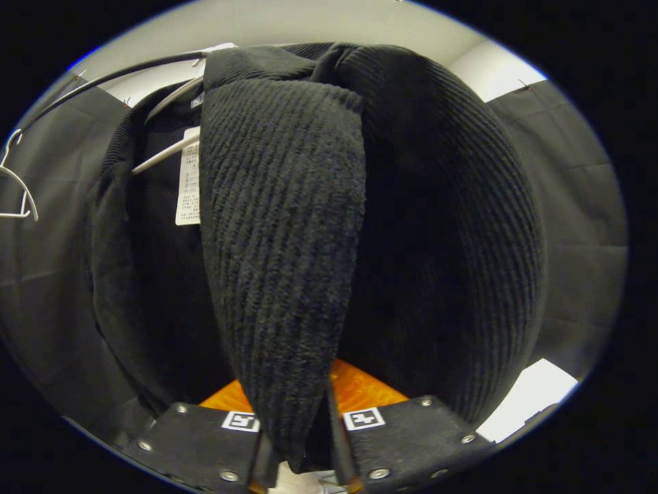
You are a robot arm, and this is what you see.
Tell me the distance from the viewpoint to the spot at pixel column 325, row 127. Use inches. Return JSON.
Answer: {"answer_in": 2.1}
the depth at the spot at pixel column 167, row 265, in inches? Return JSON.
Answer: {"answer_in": 6.0}
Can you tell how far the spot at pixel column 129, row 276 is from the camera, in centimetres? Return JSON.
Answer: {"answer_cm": 11.6}
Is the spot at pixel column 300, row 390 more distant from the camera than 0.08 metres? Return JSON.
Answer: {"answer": false}
